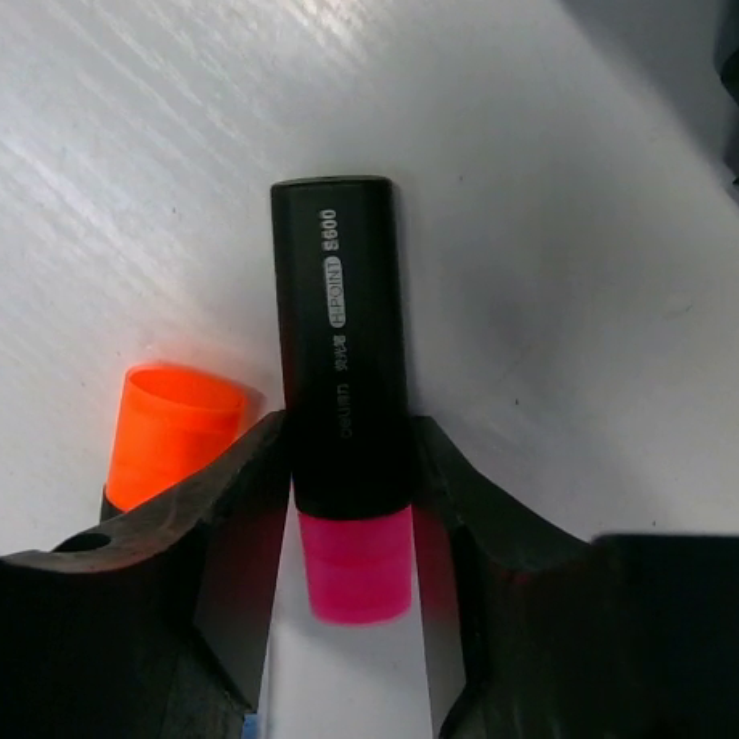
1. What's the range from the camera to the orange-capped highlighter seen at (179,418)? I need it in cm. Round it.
Estimated at 14 centimetres.
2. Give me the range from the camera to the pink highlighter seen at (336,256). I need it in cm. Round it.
Close to 12 centimetres.
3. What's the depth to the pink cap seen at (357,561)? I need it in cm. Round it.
Its depth is about 14 centimetres.
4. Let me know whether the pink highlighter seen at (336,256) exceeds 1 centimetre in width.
Yes
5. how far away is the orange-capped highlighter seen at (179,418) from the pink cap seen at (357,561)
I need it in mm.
roughly 51 millimetres
